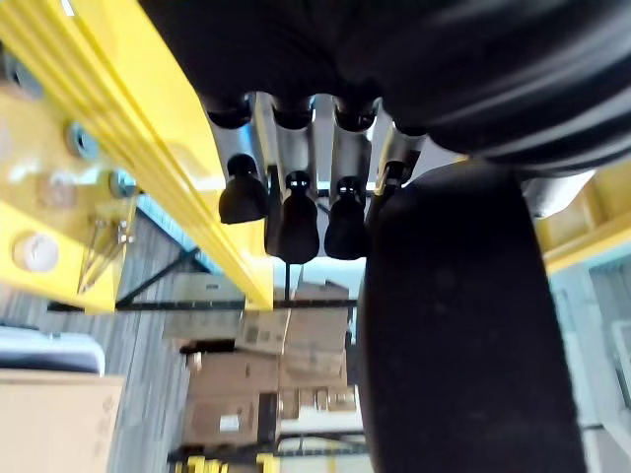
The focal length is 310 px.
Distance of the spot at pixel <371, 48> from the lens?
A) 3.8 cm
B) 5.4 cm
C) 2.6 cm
B)

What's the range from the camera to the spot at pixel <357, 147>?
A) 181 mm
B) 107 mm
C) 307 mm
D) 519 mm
B)

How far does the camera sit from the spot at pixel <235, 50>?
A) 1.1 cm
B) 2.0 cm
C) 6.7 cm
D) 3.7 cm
C)

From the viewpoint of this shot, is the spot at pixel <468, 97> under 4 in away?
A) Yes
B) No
A)

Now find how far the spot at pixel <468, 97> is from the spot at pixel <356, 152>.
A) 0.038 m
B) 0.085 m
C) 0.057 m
C)

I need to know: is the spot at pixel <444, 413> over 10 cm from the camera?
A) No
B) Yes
A)

